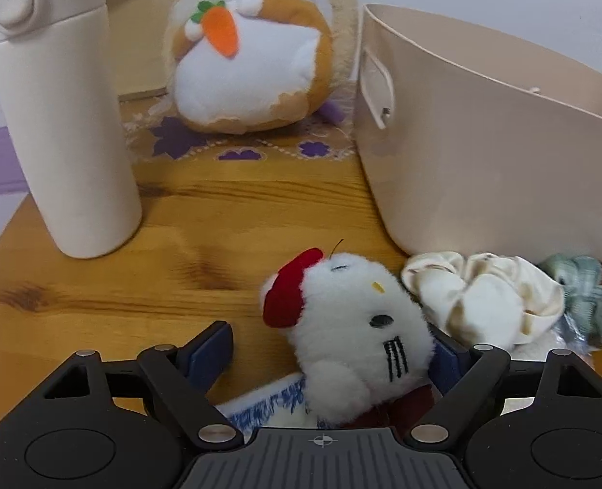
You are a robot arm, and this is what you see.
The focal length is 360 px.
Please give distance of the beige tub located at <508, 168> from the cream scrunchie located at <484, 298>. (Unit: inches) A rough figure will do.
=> 2in
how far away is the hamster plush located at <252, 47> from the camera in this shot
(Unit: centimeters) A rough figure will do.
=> 22cm
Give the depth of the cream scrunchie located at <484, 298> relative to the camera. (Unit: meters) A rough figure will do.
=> 0.13m
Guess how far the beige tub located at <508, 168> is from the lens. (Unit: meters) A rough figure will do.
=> 0.14m
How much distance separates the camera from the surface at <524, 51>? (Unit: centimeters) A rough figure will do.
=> 27cm
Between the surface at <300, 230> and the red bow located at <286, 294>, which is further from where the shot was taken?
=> the surface at <300, 230>
